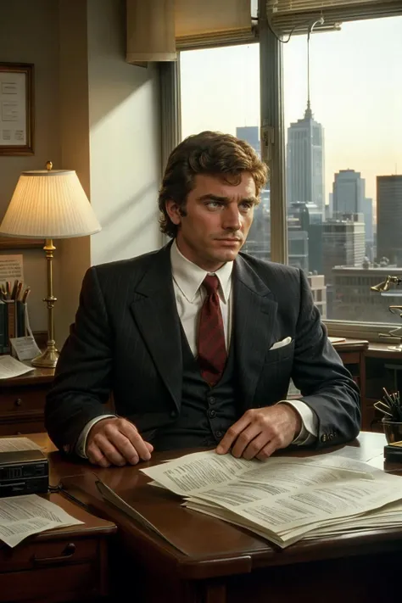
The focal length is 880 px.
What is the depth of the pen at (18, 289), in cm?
375.8
